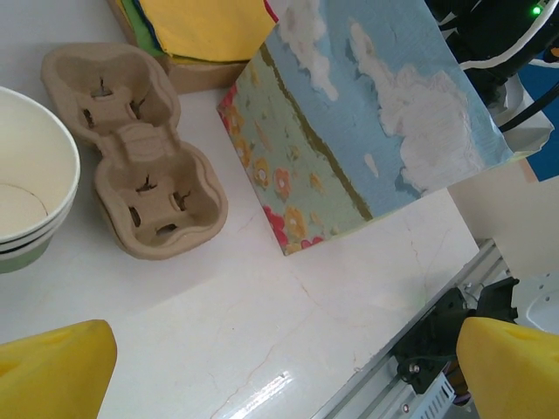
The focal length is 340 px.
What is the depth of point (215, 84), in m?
0.43
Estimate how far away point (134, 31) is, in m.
0.35
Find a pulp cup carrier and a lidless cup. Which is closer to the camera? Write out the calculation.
Pulp cup carrier: at (140, 166), depth ~ 30.8 cm
Lidless cup: at (26, 183), depth ~ 25.3 cm
Depths: 25.3 < 30.8
Closer to the camera: lidless cup
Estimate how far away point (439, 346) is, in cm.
48.2
